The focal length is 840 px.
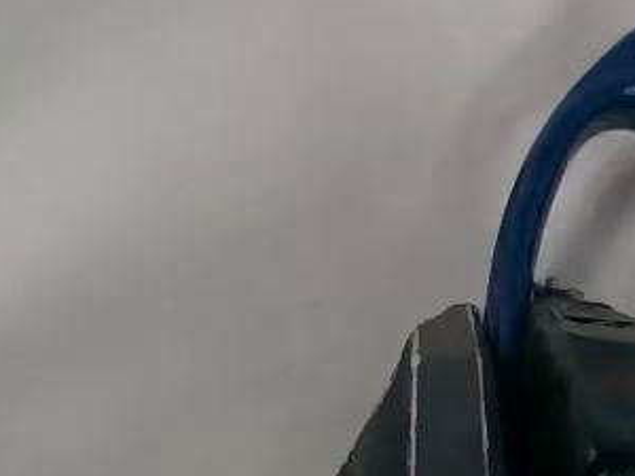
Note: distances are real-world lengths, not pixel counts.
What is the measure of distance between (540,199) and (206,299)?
0.152ft

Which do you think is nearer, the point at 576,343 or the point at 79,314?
the point at 576,343

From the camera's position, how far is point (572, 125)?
0.089 metres

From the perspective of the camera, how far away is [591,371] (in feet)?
0.223

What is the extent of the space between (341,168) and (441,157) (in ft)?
0.046

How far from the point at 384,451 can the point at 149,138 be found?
69 millimetres

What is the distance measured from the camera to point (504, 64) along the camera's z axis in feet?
0.406

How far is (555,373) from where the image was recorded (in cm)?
6.9

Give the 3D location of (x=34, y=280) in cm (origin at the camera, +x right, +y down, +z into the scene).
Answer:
(-3.6, 0.6, 11.4)

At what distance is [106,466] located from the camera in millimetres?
101

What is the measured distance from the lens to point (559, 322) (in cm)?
7.7

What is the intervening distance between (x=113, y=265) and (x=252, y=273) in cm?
1.9

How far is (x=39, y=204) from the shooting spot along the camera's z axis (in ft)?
0.390

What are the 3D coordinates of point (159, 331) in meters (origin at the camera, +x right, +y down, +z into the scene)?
(-0.020, 0.012, 0.109)

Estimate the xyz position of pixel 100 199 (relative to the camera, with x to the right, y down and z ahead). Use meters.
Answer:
(-0.029, -0.005, 0.118)

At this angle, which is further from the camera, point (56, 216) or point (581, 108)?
point (56, 216)

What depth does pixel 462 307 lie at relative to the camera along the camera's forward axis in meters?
0.086

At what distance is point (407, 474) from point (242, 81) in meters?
0.076

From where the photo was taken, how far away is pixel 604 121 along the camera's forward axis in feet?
0.295

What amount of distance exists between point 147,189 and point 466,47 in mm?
51
